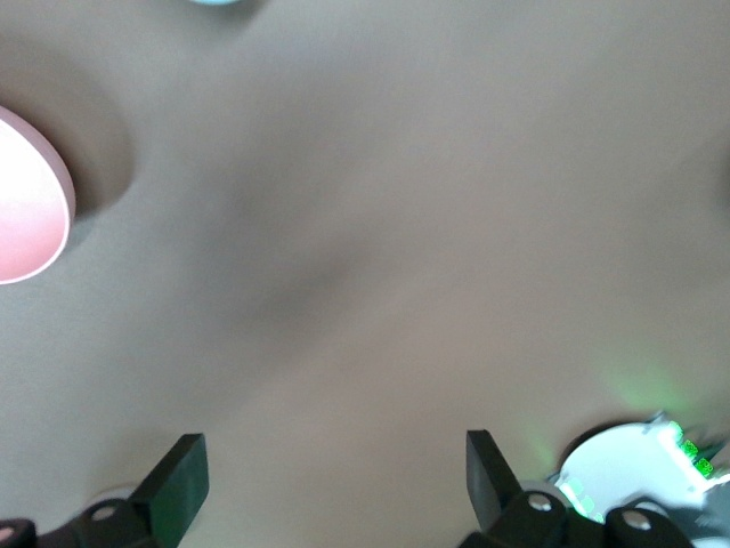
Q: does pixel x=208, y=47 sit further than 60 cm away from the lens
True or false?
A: False
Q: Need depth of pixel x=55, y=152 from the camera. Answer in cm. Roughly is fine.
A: Its depth is about 30 cm.
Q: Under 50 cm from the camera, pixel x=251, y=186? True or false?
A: True
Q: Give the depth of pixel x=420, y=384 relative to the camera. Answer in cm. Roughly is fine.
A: About 50 cm from the camera.
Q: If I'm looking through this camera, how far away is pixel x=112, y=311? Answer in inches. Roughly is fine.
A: The depth is 16 in.
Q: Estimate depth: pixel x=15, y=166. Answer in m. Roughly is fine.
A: 0.32 m or so.
